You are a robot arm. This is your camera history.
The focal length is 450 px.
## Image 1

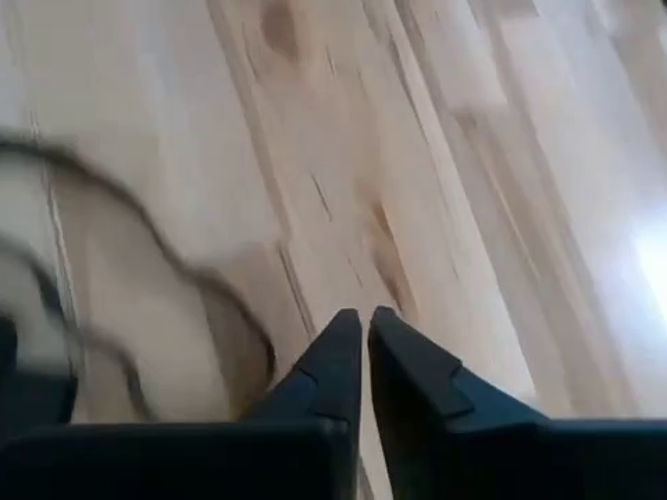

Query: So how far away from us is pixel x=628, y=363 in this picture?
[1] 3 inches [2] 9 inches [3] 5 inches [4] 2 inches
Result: [2]
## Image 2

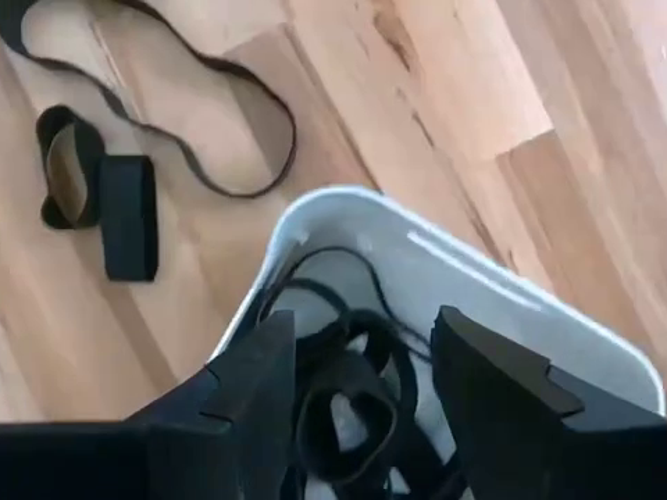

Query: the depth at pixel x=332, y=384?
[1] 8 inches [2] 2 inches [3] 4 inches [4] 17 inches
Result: [1]
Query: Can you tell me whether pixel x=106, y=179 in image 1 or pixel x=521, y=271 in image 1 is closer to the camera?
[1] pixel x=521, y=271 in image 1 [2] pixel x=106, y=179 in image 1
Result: [2]
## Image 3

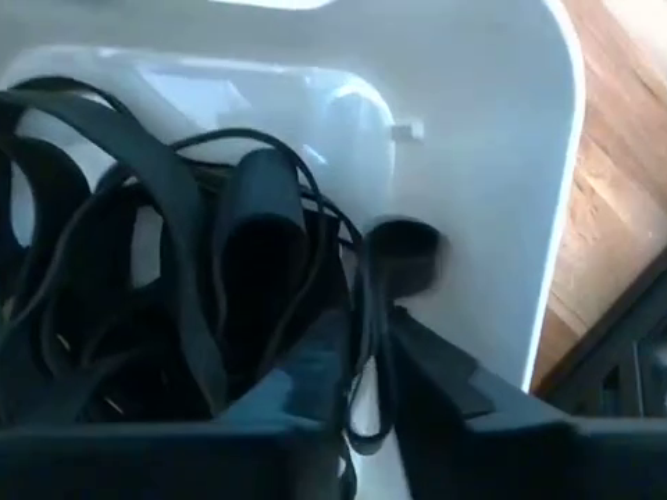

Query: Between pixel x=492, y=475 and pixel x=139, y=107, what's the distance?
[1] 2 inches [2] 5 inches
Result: [2]
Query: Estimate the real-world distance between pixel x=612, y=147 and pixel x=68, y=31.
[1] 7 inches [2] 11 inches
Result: [1]
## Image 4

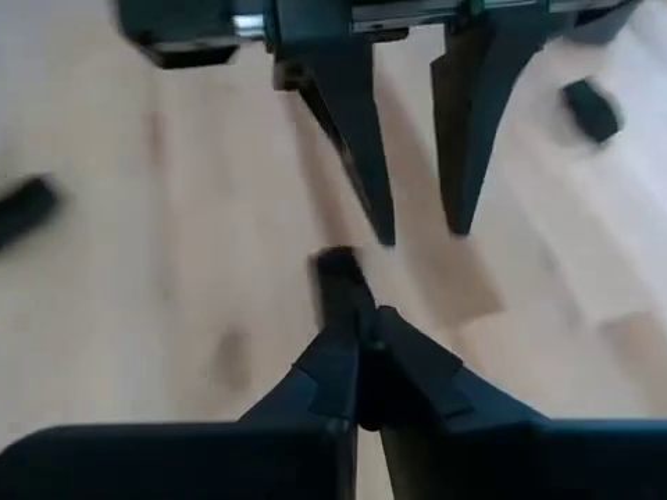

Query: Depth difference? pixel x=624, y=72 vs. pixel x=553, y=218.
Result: 3 inches
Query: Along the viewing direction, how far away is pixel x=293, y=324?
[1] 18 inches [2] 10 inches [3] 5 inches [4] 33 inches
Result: [2]
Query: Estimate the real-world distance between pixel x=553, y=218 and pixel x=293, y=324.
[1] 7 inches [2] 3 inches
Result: [1]
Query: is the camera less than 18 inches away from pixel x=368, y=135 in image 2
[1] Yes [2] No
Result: [1]
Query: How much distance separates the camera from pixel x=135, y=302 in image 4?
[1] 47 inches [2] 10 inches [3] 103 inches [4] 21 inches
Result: [2]
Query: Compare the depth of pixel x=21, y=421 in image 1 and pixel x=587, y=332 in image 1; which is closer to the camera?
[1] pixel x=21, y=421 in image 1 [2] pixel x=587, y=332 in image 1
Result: [1]
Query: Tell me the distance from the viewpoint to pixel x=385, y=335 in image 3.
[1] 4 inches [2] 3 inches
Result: [1]
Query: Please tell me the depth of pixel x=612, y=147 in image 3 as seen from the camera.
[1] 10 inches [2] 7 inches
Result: [2]
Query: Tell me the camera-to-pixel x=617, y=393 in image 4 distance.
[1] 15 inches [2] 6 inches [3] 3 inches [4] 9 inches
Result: [4]
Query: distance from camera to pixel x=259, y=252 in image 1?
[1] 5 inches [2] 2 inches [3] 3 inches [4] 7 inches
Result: [4]
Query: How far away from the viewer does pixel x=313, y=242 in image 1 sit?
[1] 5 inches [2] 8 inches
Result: [2]
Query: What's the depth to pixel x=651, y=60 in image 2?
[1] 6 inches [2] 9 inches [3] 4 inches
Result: [2]
